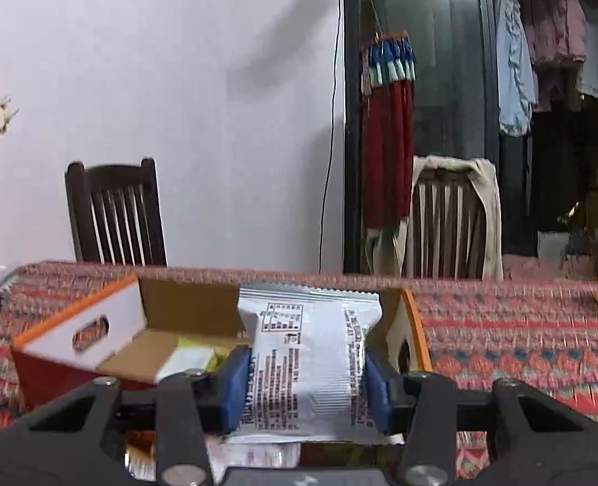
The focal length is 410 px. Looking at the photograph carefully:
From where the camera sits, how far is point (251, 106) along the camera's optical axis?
76.51 inches

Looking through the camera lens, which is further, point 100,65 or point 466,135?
point 466,135

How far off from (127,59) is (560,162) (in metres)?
3.463

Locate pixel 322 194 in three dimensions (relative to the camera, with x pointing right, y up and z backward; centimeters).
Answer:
(11.2, 23.5, -199.1)

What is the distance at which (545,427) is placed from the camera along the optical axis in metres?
0.069

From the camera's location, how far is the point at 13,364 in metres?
0.369

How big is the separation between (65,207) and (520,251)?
11.465ft

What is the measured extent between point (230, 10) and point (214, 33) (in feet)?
0.840

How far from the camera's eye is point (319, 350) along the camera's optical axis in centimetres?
13.5

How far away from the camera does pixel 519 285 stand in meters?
0.649

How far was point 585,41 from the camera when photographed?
1960 mm

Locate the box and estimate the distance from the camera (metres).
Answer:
(85,340), 0.372 metres

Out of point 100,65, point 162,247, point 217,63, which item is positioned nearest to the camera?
point 100,65

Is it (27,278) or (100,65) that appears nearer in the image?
(27,278)

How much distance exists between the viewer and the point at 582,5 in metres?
1.992

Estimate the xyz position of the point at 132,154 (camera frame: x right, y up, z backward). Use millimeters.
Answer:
(-532, 285, -1222)

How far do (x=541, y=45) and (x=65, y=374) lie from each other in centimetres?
320.3

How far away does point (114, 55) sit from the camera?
1068mm
